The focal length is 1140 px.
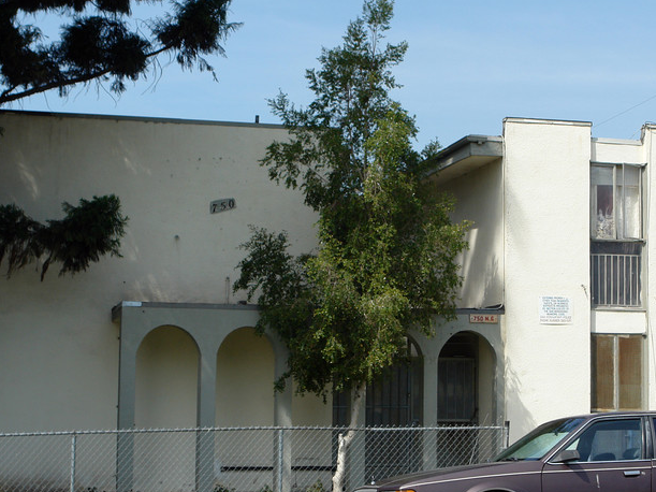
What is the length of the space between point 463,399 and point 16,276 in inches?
344

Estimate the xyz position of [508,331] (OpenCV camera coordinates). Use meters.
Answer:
(3.21, 1.52, 20.06)

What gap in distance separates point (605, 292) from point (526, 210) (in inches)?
85.0

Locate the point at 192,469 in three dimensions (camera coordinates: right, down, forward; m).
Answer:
(-2.44, 4.04, 20.56)

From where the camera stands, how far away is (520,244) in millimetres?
20222

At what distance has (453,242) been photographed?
1853cm

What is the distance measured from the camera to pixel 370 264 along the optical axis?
18253mm

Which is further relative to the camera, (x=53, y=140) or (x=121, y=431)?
(x=53, y=140)

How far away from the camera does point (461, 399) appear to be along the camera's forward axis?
72.9ft

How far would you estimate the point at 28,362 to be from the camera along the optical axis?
2064 centimetres

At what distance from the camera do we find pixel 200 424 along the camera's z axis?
64.0 feet

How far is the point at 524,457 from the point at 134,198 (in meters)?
11.6

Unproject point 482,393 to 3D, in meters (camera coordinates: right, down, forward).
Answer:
(2.95, 2.82, 21.51)

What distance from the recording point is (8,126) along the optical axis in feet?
69.4

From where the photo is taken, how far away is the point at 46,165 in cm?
2131

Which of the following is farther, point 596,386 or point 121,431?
point 596,386

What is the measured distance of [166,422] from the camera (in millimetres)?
21407

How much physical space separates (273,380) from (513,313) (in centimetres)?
491

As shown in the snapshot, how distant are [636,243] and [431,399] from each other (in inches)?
190

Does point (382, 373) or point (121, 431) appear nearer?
point (121, 431)

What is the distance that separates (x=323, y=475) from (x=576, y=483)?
9961 mm
